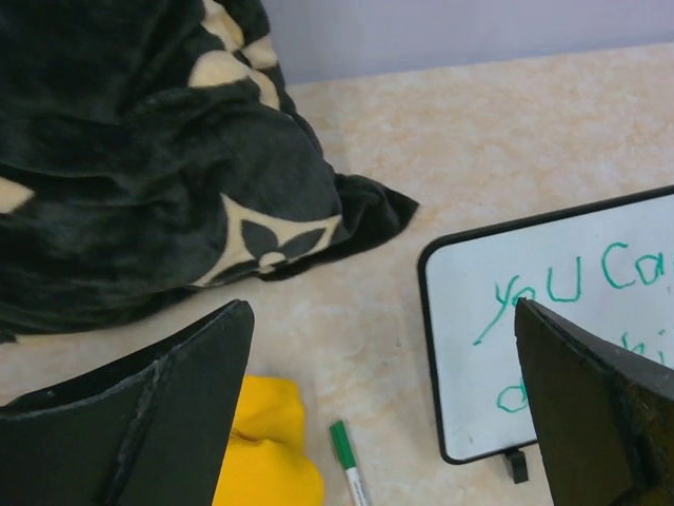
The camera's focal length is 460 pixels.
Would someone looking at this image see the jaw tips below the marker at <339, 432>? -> No.
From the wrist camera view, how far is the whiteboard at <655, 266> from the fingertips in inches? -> 10.4 inches.
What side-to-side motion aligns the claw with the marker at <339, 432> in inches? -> 1.5 inches left.
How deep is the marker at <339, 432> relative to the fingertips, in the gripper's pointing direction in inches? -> 2.2 inches.
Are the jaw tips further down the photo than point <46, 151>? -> Yes.
